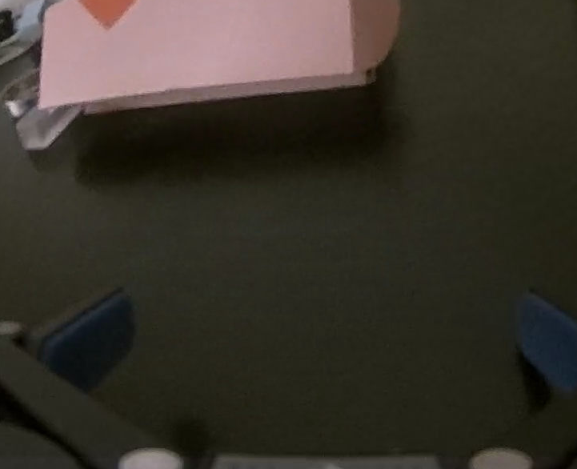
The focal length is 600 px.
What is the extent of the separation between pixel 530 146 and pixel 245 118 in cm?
13.6

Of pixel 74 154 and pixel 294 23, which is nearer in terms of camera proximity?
pixel 294 23

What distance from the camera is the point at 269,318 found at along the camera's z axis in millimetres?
177

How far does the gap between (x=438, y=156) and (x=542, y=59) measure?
100 mm

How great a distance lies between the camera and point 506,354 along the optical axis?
14.7 centimetres

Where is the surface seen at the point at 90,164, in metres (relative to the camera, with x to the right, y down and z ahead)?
(-0.097, -0.032, 0.279)

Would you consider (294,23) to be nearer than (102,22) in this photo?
Yes

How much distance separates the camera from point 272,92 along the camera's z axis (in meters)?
0.29

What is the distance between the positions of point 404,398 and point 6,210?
0.679ft

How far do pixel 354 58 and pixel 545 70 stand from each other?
3.83 inches

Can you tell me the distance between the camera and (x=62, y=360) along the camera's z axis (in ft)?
0.34

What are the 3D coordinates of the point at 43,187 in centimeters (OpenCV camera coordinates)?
(-11.9, -2.0, 27.1)

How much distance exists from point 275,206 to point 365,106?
0.08 metres

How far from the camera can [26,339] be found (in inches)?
3.83

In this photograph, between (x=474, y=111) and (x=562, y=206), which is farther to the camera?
(x=474, y=111)

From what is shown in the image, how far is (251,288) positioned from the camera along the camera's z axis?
189 millimetres

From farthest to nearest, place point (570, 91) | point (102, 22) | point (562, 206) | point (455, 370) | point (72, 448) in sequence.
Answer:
1. point (102, 22)
2. point (570, 91)
3. point (562, 206)
4. point (455, 370)
5. point (72, 448)

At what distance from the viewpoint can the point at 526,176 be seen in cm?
20.1

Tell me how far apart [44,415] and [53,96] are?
25.7cm

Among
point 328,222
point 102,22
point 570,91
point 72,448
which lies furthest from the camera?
point 102,22

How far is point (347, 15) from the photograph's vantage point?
0.24 m

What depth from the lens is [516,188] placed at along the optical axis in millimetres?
198

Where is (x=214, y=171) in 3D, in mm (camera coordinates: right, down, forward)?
(-31, -26, 249)
